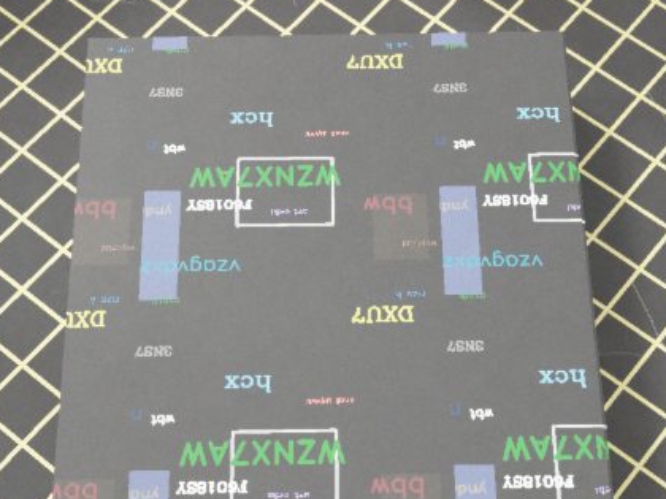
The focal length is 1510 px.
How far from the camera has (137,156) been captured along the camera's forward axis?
44.1 centimetres

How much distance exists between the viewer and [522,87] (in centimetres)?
45.1

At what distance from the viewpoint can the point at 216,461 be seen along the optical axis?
15.60 inches

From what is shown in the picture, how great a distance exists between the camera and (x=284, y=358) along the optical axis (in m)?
0.410

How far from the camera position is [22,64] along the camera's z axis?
496 millimetres

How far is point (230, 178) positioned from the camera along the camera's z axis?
437mm

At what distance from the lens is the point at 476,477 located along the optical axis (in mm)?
393

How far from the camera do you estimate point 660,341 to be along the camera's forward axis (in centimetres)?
44.6

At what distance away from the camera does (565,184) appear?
43.5 cm
